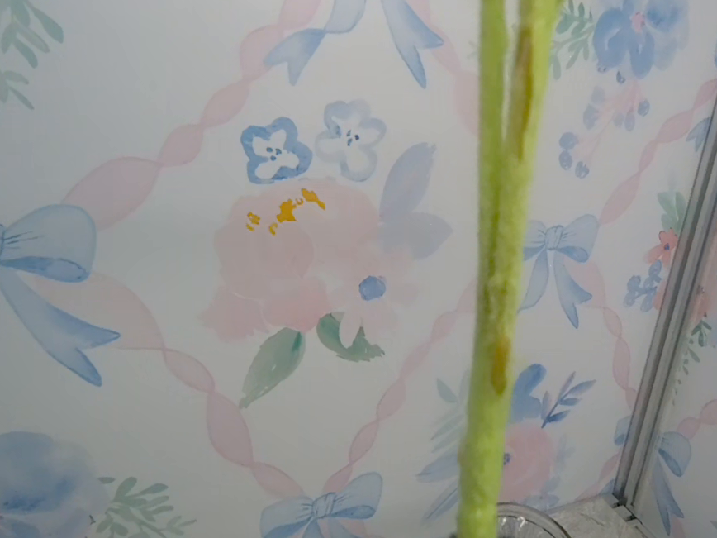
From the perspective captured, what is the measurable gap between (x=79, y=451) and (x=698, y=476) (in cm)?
78.1

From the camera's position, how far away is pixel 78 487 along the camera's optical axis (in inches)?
22.66

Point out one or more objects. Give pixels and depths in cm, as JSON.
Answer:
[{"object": "stem", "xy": [492, 259], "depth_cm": 8.3}]

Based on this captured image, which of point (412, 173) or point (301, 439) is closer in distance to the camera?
point (412, 173)

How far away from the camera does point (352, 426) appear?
659 millimetres

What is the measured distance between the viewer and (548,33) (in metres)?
0.076

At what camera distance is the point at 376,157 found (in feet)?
1.863

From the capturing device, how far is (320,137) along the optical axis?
54.5cm

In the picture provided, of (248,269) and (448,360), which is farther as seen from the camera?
(448,360)

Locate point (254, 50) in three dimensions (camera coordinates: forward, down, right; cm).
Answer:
(50.4, -17.7, -8.5)

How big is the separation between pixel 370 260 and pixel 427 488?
0.312m

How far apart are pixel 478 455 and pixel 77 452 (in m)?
0.563

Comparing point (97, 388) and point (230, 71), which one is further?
point (97, 388)

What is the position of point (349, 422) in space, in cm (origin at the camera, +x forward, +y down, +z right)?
(65.5, 16.4, -0.4)

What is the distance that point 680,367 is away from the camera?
2.536 feet

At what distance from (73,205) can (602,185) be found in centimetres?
56.6

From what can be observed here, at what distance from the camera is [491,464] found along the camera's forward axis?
0.084 m

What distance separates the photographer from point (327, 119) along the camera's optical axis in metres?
0.541
